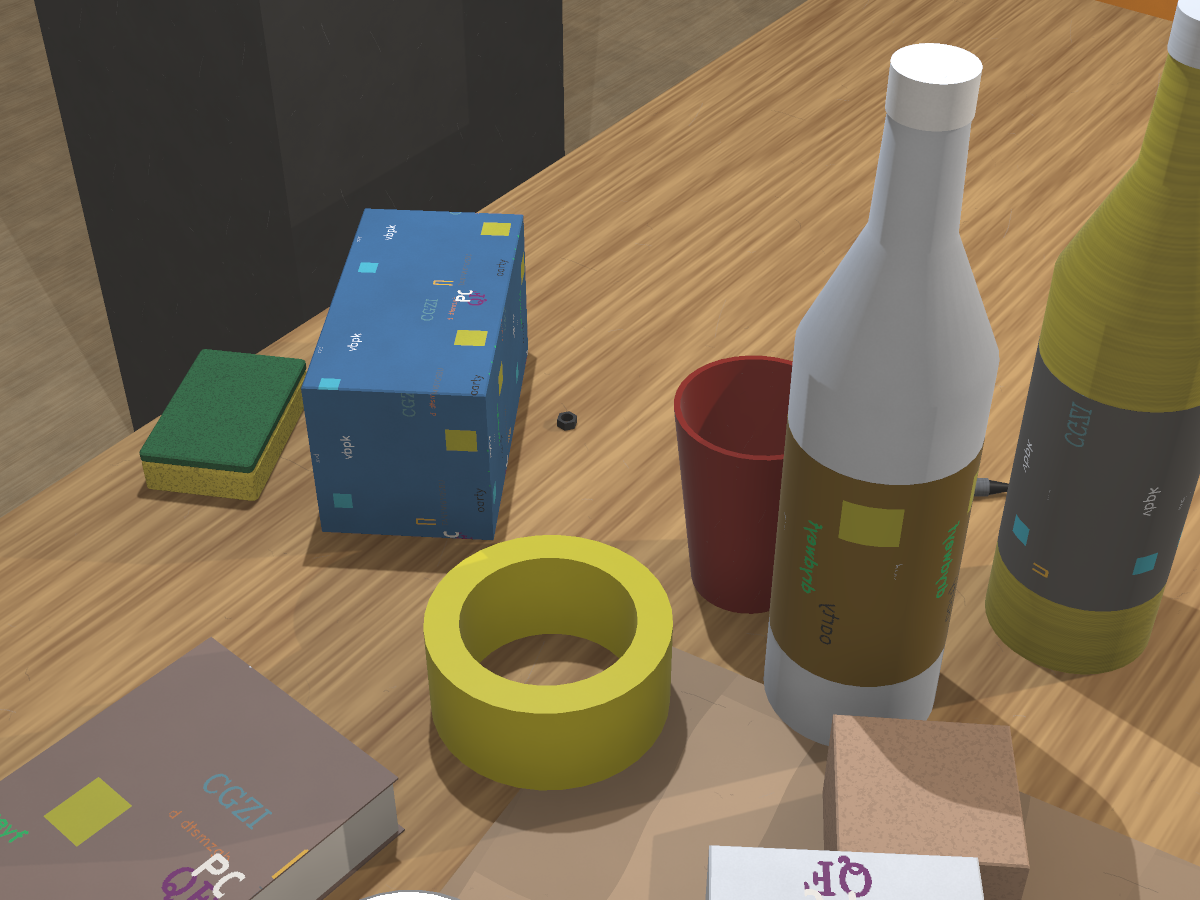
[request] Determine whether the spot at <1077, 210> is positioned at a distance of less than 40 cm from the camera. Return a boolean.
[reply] False
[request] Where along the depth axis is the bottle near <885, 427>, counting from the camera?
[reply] Around 59.2 cm
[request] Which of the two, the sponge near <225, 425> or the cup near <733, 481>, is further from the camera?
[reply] The sponge
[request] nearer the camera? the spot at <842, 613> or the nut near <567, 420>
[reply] The spot at <842, 613>
